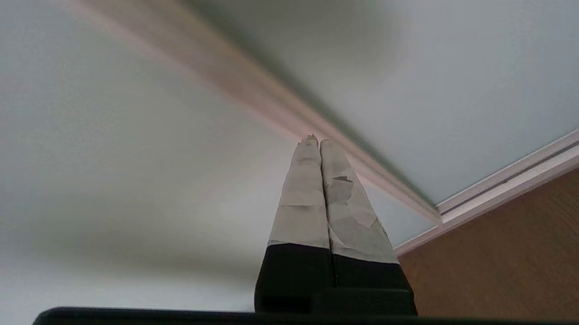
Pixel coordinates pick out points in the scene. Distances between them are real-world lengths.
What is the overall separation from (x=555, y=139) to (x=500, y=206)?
0.21 meters

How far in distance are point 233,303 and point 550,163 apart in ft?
2.60

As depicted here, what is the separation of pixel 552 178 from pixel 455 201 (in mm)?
246

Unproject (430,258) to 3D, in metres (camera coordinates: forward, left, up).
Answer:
(0.789, -0.386, -0.264)

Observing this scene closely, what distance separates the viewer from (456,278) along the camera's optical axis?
746mm

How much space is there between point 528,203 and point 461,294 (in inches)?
11.15

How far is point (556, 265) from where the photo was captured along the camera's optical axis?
2.141 feet

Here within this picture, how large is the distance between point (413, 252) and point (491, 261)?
0.609ft

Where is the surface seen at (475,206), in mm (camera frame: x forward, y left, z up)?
(693, -448, -107)

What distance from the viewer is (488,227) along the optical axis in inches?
29.23

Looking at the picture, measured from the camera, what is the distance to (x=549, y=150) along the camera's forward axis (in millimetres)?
639

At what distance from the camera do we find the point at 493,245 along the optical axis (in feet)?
2.38

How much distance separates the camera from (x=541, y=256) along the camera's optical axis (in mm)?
671

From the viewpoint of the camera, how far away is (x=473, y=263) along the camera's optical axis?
735mm

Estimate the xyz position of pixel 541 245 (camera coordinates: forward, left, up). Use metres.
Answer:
(0.677, -0.597, -0.198)

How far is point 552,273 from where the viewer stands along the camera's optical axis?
2.137 ft

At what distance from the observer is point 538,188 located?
71.3 cm
